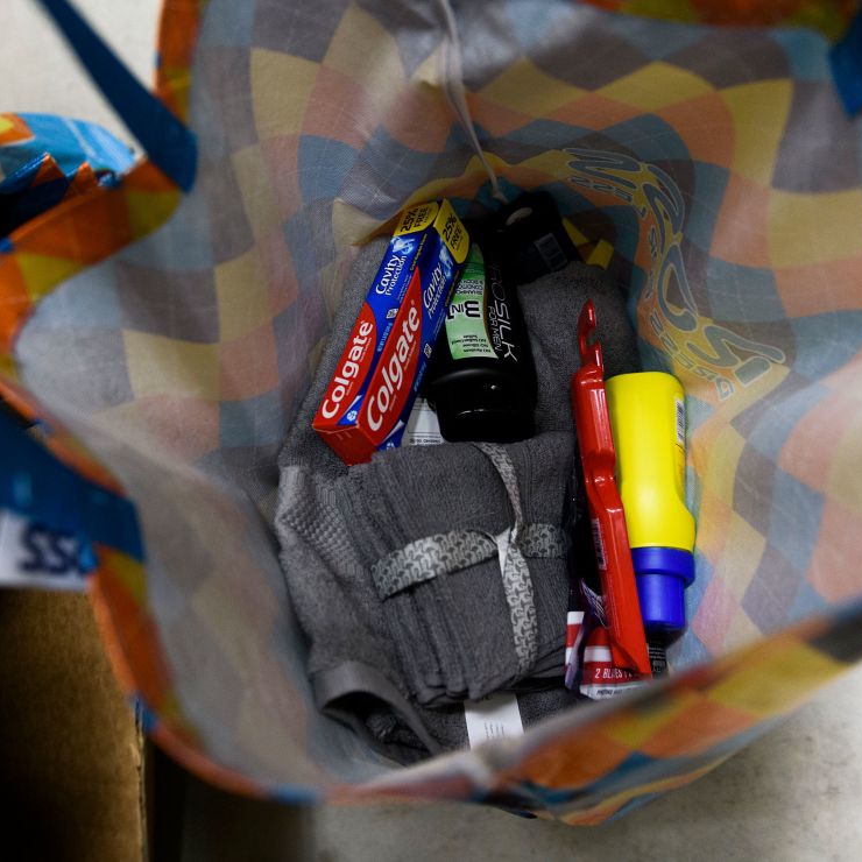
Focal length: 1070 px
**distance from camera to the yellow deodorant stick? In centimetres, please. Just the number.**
55.9

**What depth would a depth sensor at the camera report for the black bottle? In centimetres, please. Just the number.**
57.2

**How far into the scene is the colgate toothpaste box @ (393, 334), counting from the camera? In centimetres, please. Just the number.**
55.6

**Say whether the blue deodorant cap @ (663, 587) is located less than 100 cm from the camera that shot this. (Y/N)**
Y

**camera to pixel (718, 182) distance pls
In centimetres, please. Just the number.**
50.9

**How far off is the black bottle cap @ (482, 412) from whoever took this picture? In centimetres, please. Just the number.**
56.7

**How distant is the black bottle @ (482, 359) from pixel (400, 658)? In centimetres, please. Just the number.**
16.4

